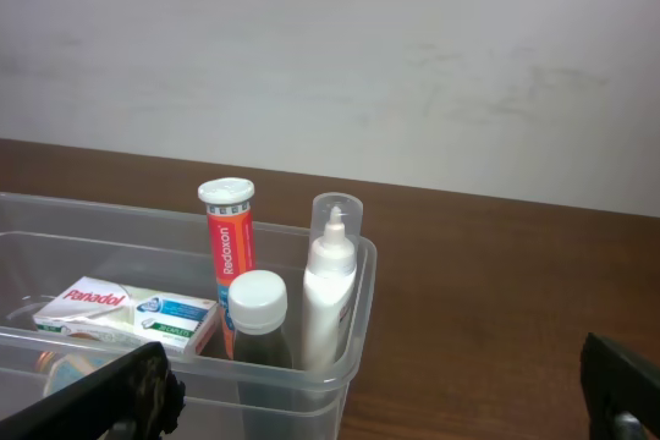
the container at (x=47, y=240) separation from fingertips: 34.6 centimeters
end effector lateral offset to the white bottle: 1.9 centimeters left
the white bottle approach-axis distance ahead of gripper: 13.2 centimeters
